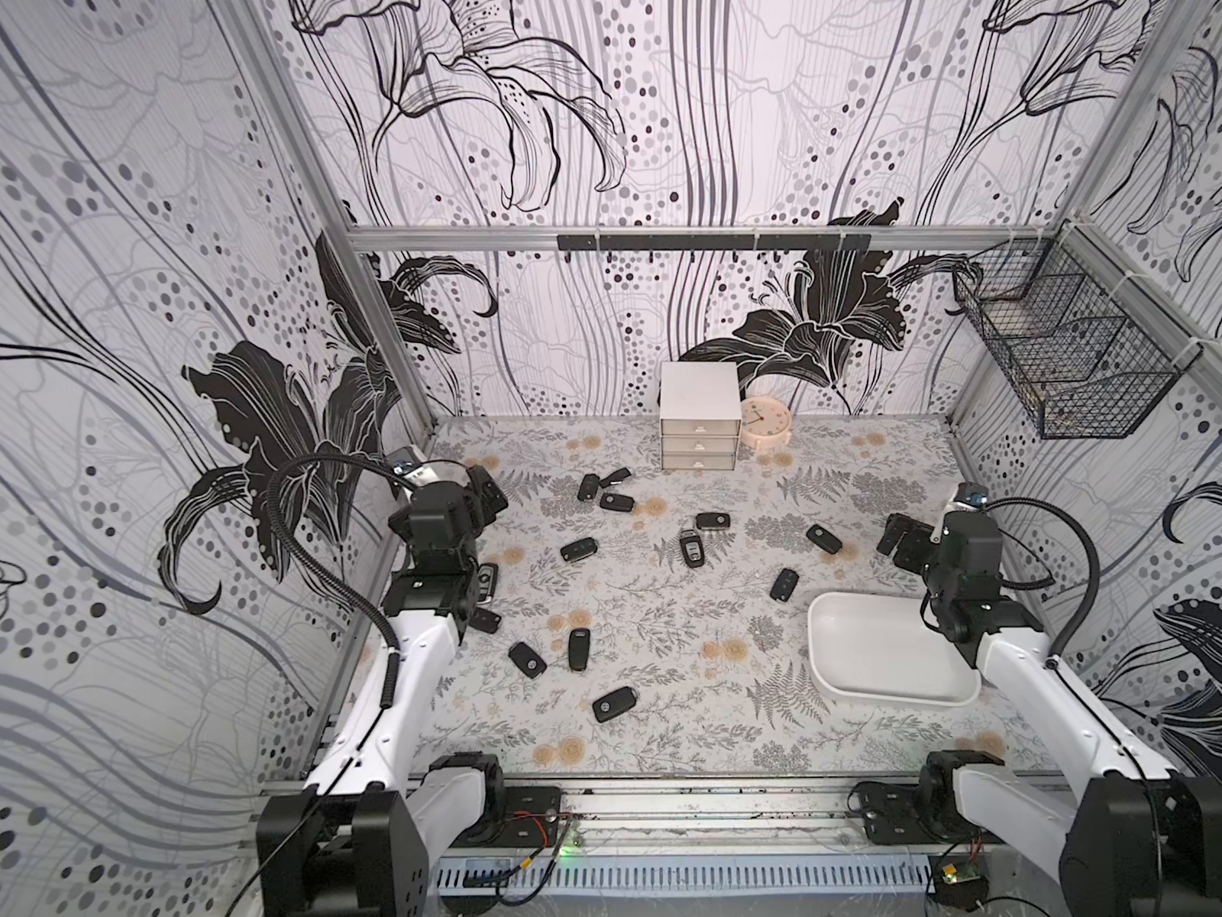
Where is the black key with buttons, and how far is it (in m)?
(586, 546), 1.019 m
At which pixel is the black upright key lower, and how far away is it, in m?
(579, 638), 0.903 m
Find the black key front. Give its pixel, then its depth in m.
(610, 705), 0.834 m
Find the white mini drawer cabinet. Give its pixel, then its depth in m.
(700, 400), 1.069 m
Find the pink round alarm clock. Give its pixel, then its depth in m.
(764, 419), 1.198 m
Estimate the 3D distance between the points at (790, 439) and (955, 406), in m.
0.392
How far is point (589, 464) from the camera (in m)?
1.156
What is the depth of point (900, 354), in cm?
115.6
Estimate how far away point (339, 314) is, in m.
0.944
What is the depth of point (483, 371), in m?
1.176
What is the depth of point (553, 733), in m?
0.827
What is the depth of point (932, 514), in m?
1.070
